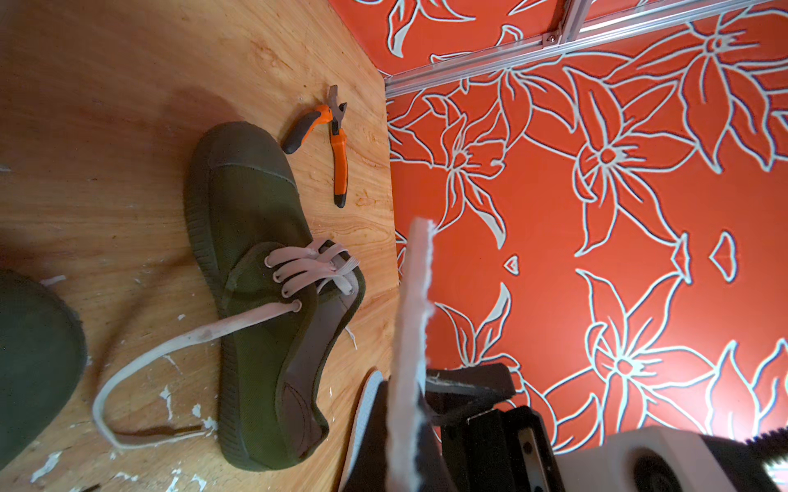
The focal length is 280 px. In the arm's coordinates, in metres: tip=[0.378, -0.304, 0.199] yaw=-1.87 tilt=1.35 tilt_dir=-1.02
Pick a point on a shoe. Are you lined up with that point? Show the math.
Shoe: pixel (285, 282)
Where the gripper would land if lowered vertically: (106, 379)
Offset right in the picture: about 0.053 m
Offset up in the picture: about 0.054 m
Picture right, in the arm's axes = (cos(yaw), sin(yaw)) = (cos(-1.87), sin(-1.87)) = (-0.295, -0.956)
Picture up, in the arm's axes = (-sin(yaw), cos(yaw)) = (0.956, -0.295)
Move = offset right * picture right + offset up * picture up = 0.053 * (-0.295, -0.956) + 0.054 * (0.956, -0.295) = (0.036, -0.067) m
Goal = tip + move = (0.378, -0.304) + (0.036, -0.067) = (0.414, -0.371) m
Length of the move = sqrt(0.036^2 + (-0.067)^2) = 0.076 m
Lined up (within 0.02 m)? 0.076 >= 0.02, so no
